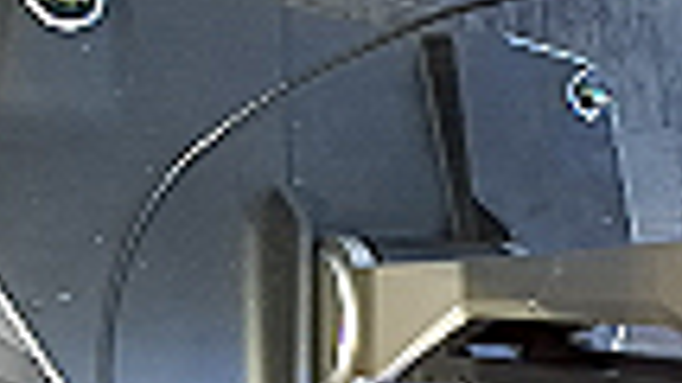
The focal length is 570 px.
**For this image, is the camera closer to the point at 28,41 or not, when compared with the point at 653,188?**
yes

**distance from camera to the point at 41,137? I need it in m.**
0.427 metres

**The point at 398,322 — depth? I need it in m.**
0.374 metres

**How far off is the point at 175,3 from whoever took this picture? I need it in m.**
0.496 metres

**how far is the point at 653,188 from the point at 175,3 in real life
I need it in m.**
1.034 metres

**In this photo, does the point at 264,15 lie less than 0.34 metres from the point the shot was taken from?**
no

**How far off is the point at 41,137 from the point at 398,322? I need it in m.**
0.291 metres

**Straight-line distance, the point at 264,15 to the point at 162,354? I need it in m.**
0.306 metres

